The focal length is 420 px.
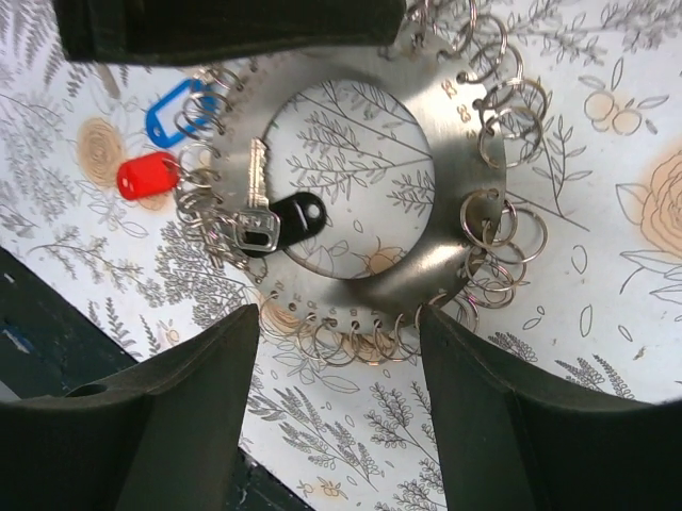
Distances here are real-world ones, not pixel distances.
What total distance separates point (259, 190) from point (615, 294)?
15.6 centimetres

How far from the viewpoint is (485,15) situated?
151mm

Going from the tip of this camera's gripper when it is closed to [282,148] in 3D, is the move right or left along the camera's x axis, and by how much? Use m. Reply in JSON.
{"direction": "left", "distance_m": 0.026}

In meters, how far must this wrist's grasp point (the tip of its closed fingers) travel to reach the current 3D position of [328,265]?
0.054

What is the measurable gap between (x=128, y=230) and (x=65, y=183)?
59 mm

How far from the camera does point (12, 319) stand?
32.8 centimetres

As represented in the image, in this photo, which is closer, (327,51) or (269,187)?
(327,51)

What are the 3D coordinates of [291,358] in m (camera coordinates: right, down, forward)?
(-0.027, 0.052, 0.222)

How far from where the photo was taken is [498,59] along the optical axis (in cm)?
15.2

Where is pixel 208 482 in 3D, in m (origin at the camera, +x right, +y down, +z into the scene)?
(-0.030, 0.051, 0.095)

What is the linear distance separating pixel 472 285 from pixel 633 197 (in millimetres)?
65

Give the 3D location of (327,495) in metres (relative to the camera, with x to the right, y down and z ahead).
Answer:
(-0.008, 0.133, 0.235)

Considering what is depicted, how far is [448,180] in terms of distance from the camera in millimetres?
168

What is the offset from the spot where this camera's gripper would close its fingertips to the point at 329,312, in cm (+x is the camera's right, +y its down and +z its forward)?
(-0.4, 0.6, 5.4)

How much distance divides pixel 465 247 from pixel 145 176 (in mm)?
170

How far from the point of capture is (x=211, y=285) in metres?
0.233

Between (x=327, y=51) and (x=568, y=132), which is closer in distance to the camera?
(x=568, y=132)

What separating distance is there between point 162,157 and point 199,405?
0.558 feet

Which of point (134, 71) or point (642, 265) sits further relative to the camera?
point (134, 71)

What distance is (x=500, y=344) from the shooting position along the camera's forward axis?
17.6 cm

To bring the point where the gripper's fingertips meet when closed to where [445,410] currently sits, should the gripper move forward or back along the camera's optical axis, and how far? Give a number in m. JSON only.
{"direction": "back", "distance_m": 0.038}

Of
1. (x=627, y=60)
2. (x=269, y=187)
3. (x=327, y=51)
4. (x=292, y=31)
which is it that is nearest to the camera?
(x=292, y=31)

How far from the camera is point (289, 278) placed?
207 millimetres

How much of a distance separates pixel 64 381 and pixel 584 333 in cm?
34.8

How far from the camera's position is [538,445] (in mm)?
59

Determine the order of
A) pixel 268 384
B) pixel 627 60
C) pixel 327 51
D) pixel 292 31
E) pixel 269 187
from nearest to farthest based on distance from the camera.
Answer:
pixel 292 31, pixel 627 60, pixel 327 51, pixel 269 187, pixel 268 384

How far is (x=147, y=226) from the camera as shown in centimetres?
24.3
